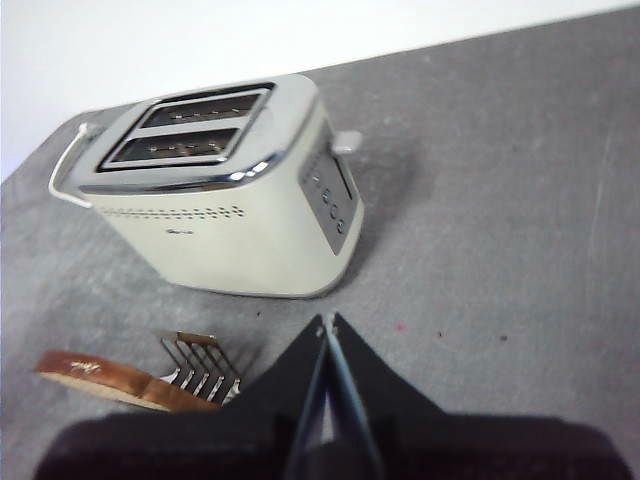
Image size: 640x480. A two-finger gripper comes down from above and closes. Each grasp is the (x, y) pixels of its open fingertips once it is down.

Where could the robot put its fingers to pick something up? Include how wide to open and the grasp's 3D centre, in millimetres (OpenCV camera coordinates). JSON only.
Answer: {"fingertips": [[190, 367], [207, 333]], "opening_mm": 36, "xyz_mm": [-127, 110, 444]}

